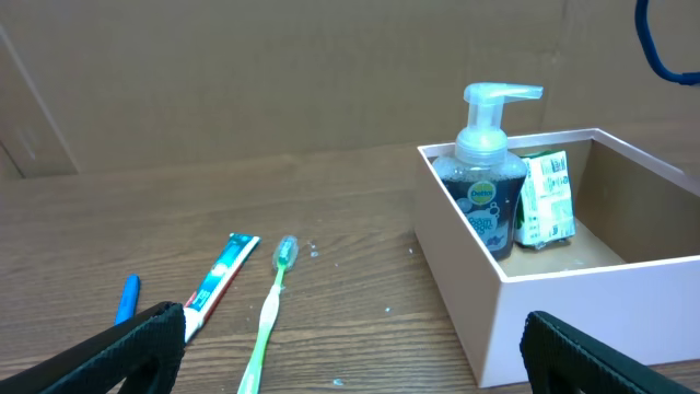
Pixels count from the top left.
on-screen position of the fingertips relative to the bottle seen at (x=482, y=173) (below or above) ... below
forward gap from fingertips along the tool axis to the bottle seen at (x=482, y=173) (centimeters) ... 20.8
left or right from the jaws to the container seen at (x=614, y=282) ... right
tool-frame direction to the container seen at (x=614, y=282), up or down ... down
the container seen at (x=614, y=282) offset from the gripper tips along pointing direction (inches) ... 3.3
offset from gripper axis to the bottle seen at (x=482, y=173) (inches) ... 4.4 to the right, then 1.6 down
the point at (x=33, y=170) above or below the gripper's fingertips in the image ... above
